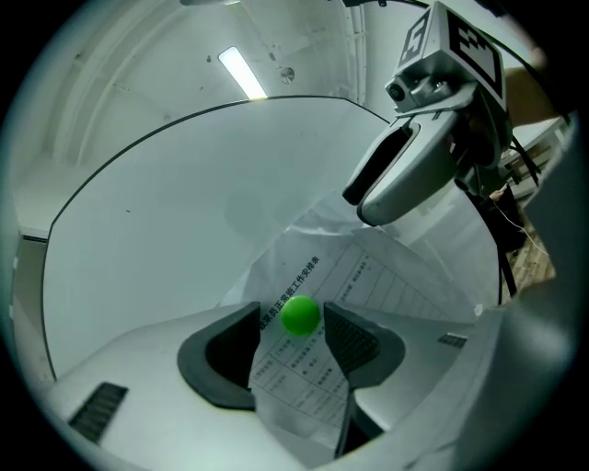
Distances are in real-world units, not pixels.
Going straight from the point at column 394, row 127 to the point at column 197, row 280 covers 23.3 centimetres.
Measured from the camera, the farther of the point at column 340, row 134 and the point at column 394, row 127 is the point at column 340, row 134.
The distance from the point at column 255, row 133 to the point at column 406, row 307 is 32.7 centimetres.
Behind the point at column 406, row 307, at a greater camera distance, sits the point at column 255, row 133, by 10.3 centimetres.
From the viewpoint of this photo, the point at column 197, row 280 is 10.3 centimetres away.
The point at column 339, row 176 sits 18.0 centimetres from the camera.
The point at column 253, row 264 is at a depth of 11.5 centimetres.
